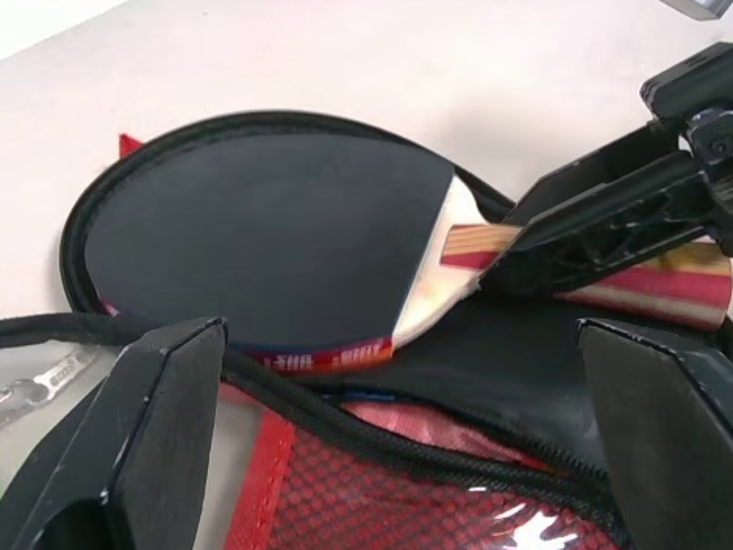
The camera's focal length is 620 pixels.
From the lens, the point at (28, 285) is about 24.1 cm away.
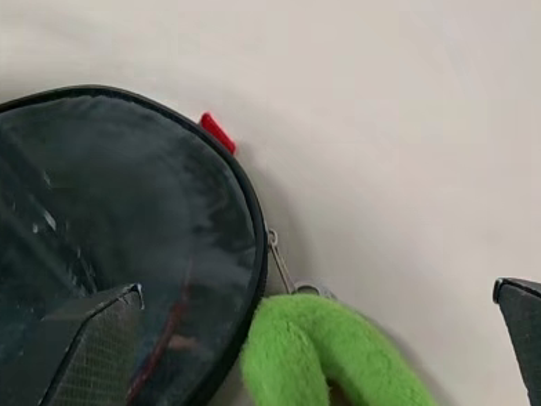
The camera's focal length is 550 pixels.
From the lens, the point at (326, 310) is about 17.4 cm away.
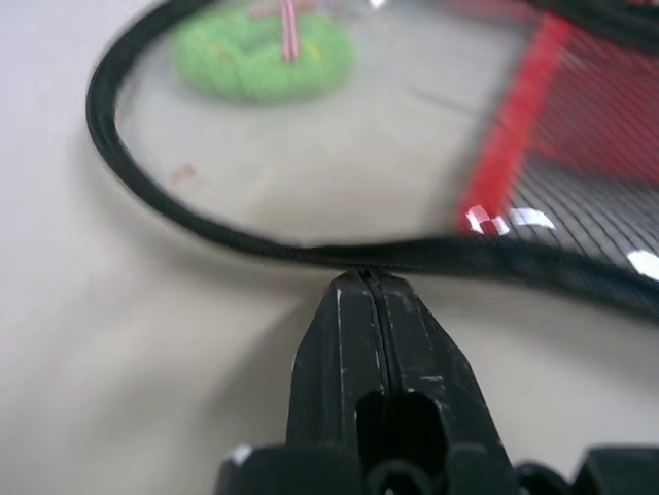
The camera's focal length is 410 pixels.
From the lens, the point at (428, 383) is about 6.0 cm away.
